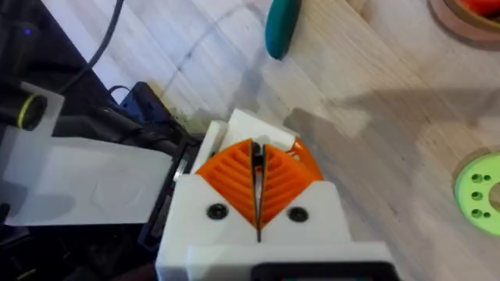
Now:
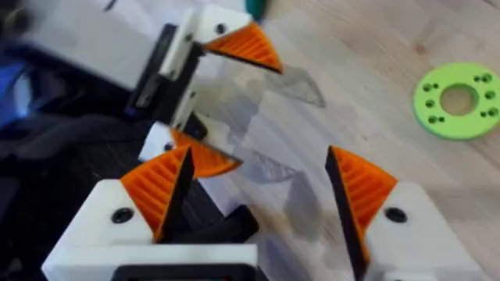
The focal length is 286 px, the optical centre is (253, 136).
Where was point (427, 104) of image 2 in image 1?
[473, 194]
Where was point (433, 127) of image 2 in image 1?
[477, 221]
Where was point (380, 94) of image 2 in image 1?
[418, 167]
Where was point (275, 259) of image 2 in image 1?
out of view
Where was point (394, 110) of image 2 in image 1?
[432, 188]
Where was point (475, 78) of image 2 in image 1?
out of view
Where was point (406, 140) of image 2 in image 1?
[441, 222]
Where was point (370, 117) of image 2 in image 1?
[404, 191]
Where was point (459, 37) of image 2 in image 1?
out of view
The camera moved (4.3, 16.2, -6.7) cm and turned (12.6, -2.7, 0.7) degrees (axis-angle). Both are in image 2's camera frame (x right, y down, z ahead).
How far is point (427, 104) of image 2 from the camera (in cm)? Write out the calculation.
Same point in image 1: (473, 194)
Lens distortion: small
With the camera's turn undone = (473, 194) rotated by (-12.6, 2.7, -0.7) degrees = (514, 264)
Parallax in y = 264 - 104 = 160 px
Pixels from centre = 264 - 136 = 128 px
Depth = (focal length × move down - pixels from centre × move ahead) / parallax = (286 × 16.2 - 128 × (-6.7)) / 160 = (4633.2 - (-857.6)) / 160 = 5490.8 / 160 = 34.3 cm
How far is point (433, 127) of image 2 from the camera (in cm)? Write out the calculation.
Same point in image 1: (477, 221)
Lens distortion: small
With the camera's turn undone = (477, 221) rotated by (-12.6, 2.7, -0.7) degrees = (525, 298)
Parallax in y = 298 - 127 = 171 px
Pixels from centre = 298 - 136 = 162 px
Depth = (focal length × move down - pixels from centre × move ahead) / parallax = (286 × 16.2 - 162 × (-6.7)) / 171 = (4633.2 - (-1085.4)) / 171 = 5718.6 / 171 = 33.4 cm
